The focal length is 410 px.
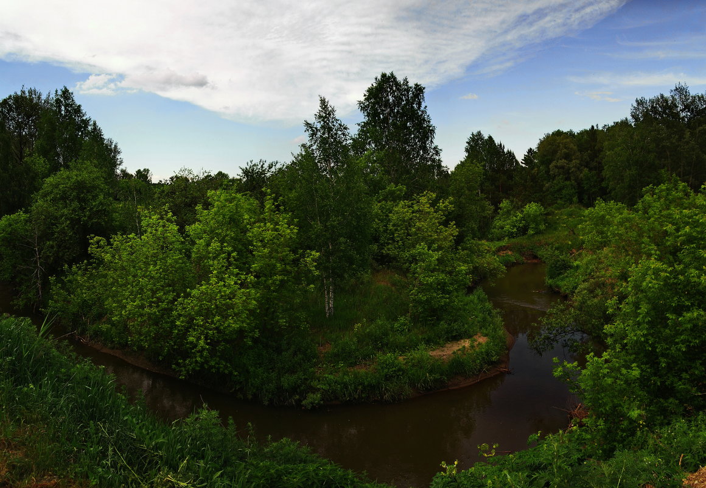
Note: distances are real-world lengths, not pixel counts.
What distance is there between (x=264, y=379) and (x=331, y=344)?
3526 millimetres

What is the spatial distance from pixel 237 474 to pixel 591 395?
29.2 feet

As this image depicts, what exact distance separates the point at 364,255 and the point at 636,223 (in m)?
11.9

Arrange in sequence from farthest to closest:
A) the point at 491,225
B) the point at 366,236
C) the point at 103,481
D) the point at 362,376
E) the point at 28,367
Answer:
the point at 491,225
the point at 366,236
the point at 362,376
the point at 28,367
the point at 103,481

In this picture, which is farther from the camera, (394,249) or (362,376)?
(394,249)

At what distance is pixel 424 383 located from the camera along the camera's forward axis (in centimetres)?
1728

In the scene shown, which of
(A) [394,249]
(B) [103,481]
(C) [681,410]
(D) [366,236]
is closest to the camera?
(B) [103,481]

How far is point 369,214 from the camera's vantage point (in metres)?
21.6

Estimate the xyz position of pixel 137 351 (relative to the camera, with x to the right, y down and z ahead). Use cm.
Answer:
(-1060, 526, 2003)

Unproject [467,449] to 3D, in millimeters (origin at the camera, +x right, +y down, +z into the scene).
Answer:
(3837, 6896, 13703)

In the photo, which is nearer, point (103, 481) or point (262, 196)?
point (103, 481)

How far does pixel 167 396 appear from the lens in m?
17.4

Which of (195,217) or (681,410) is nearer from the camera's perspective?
(681,410)

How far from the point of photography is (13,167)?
33594 mm

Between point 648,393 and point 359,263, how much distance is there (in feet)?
42.7

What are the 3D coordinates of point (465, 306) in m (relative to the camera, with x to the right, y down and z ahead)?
(6.38, 3.56, 23.17)

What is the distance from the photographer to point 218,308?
16234 millimetres

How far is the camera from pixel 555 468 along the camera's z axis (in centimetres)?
705

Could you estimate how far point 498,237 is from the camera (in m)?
50.8

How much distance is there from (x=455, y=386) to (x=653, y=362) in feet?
27.3

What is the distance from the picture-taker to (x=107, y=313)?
21984 mm

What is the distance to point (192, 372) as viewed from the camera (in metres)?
17.2

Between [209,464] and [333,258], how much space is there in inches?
531
